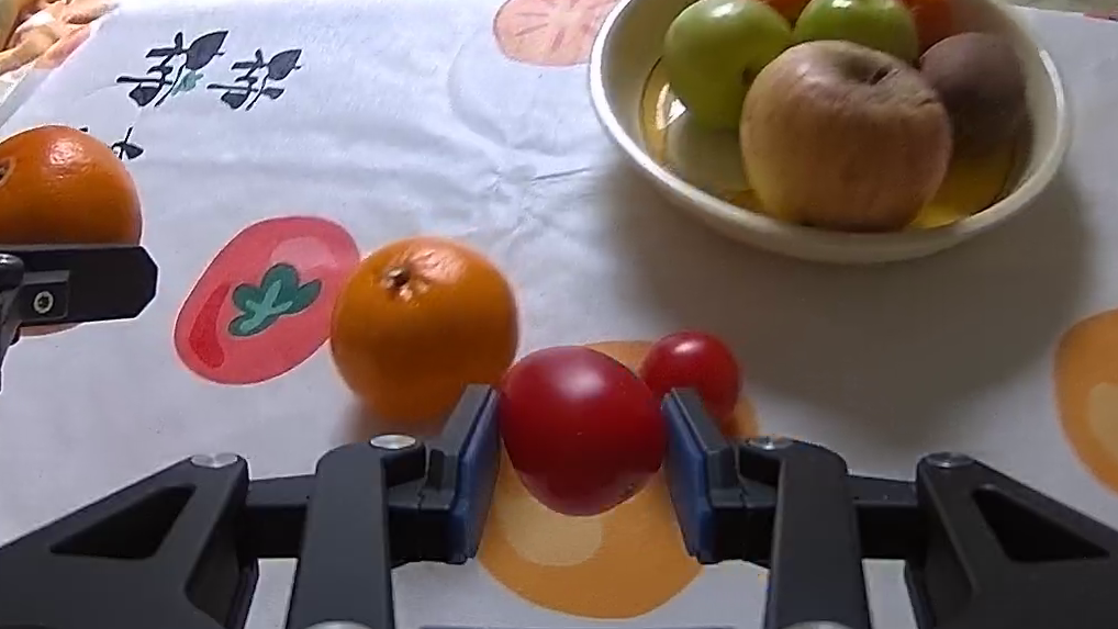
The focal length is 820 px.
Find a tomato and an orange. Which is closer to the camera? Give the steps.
Tomato: pixel (579, 422), depth ~ 13.3 cm
Orange: pixel (427, 313), depth ~ 24.1 cm
Depths: 13.3 < 24.1
Answer: tomato
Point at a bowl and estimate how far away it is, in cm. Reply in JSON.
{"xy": [634, 65], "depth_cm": 35.6}
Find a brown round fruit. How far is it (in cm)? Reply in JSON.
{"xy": [841, 130], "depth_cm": 24.8}
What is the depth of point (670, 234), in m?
0.312
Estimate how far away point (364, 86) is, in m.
0.402
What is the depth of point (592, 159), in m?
0.345
